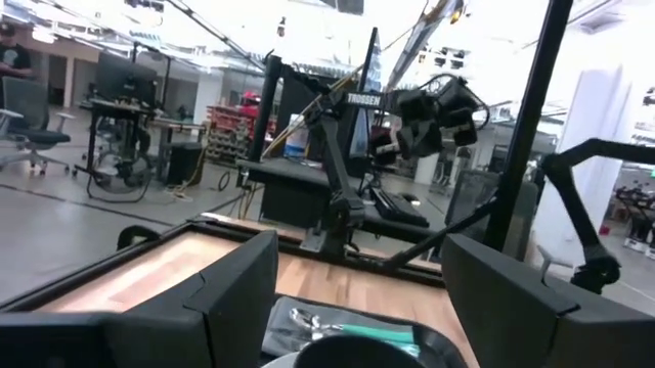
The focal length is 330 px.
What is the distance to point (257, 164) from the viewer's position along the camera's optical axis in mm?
1357

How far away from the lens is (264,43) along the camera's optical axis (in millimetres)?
5050

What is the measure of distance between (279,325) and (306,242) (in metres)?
0.345

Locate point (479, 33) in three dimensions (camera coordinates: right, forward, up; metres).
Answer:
(2.067, 4.571, 2.140)

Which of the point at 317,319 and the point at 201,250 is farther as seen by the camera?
the point at 201,250

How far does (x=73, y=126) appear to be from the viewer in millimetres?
4954

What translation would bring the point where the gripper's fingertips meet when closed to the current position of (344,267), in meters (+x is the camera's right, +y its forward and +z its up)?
(0.021, 0.626, -0.158)

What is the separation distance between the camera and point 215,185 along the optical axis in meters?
4.723

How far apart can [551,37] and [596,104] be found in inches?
155.87

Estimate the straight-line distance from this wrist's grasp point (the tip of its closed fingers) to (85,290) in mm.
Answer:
546

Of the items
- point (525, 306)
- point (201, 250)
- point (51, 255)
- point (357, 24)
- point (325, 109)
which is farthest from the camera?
point (357, 24)

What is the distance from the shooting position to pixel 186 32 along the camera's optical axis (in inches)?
200.89

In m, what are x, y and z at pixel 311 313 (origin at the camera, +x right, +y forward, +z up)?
(-0.029, 0.504, -0.192)

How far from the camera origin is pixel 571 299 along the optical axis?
63mm

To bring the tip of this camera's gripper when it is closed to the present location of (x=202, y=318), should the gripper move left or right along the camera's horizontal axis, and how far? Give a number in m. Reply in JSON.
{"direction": "left", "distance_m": 0.033}

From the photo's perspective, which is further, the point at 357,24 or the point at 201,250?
the point at 357,24

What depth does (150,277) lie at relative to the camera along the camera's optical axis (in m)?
0.551

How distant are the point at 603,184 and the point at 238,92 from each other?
5039mm

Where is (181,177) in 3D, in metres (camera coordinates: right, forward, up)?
(-1.966, 4.377, 0.132)

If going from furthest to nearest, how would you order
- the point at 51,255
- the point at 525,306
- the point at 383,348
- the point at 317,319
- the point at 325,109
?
1. the point at 51,255
2. the point at 325,109
3. the point at 317,319
4. the point at 383,348
5. the point at 525,306

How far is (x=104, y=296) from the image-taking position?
476 millimetres

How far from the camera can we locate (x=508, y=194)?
2.404 feet

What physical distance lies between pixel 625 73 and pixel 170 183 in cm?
542.9

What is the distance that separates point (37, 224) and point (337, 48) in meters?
4.097

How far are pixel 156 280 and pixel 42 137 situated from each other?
4952mm

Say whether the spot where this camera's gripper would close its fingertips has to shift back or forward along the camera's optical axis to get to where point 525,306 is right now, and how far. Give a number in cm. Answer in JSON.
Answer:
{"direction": "back", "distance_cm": 4.3}

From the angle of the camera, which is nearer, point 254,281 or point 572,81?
point 254,281
